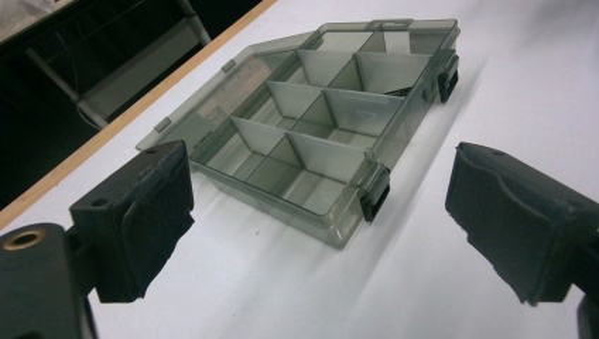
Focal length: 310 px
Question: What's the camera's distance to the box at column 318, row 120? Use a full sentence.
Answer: The box at column 318, row 120 appears at a camera distance of 23.7 cm.

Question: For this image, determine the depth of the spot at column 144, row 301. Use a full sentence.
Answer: In this image, the depth of the spot at column 144, row 301 is roughly 20.9 cm.

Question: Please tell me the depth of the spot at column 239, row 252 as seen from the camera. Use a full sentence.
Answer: The spot at column 239, row 252 sits 21.0 cm from the camera.

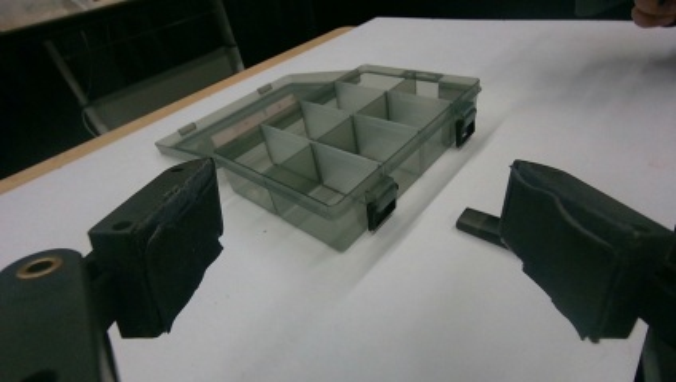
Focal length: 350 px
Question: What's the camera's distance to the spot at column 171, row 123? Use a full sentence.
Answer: The spot at column 171, row 123 appears at a camera distance of 43.9 cm.

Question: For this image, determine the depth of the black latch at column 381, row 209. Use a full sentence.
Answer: In this image, the depth of the black latch at column 381, row 209 is roughly 21.8 cm.

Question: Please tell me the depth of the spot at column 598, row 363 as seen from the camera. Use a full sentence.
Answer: The spot at column 598, row 363 sits 14.9 cm from the camera.

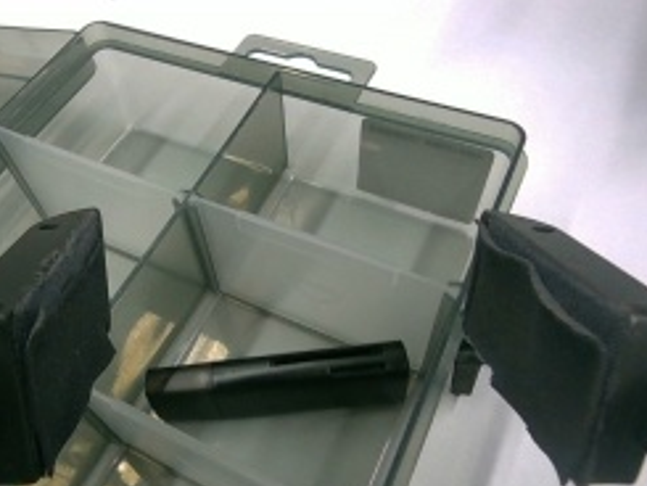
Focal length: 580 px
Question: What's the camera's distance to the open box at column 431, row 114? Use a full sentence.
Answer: The open box at column 431, row 114 appears at a camera distance of 14.9 cm.

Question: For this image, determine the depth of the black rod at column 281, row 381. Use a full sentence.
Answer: In this image, the depth of the black rod at column 281, row 381 is roughly 13.3 cm.

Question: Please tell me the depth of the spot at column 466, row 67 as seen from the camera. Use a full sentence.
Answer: The spot at column 466, row 67 sits 22.0 cm from the camera.

